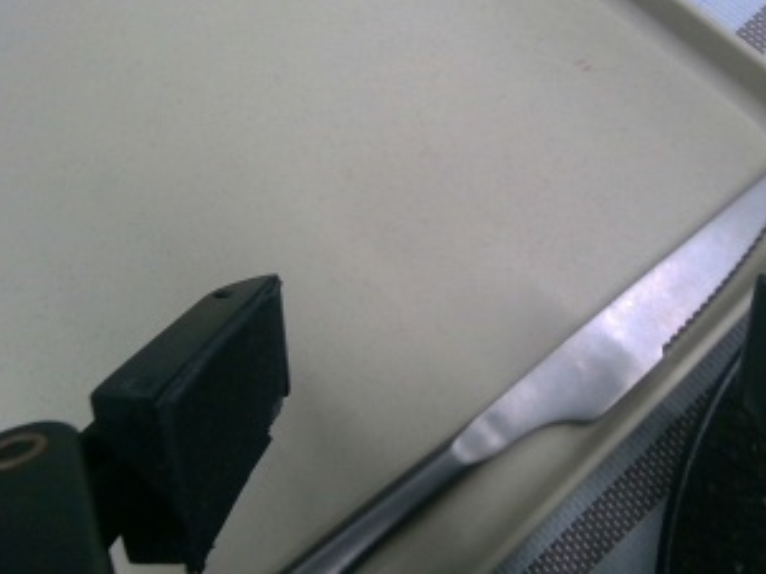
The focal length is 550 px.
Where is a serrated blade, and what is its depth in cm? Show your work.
Pixel: (610, 347)
Edge pixels: (621, 293), (665, 345)
Size in pixels = √((665 − 621)² + (345 − 293)²) = 68 px
True size ≈ 1.8 cm
Distance from the camera = focal length × true size ÷ size in pixels = 550 × 1.8 ÷ 68 = 14.6 cm
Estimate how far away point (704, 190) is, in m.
0.161
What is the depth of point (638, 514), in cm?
14.4
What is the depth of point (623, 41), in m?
0.174
